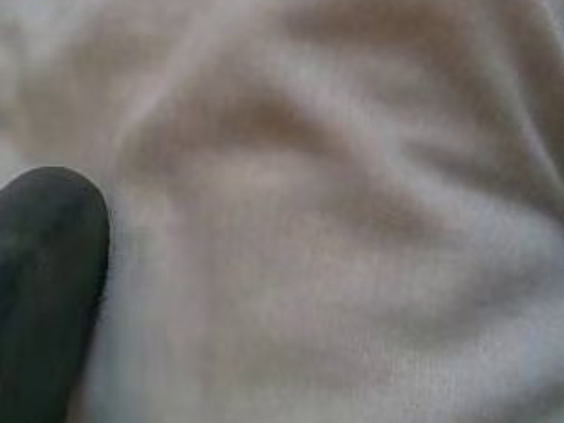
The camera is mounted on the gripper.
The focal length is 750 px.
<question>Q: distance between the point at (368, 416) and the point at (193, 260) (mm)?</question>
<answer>28 millimetres</answer>
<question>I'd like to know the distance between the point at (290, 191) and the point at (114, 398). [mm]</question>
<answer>32 millimetres</answer>
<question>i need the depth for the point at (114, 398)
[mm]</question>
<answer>87 millimetres</answer>
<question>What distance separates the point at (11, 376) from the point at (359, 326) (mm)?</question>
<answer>34 millimetres</answer>
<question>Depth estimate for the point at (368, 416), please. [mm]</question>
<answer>73 millimetres</answer>
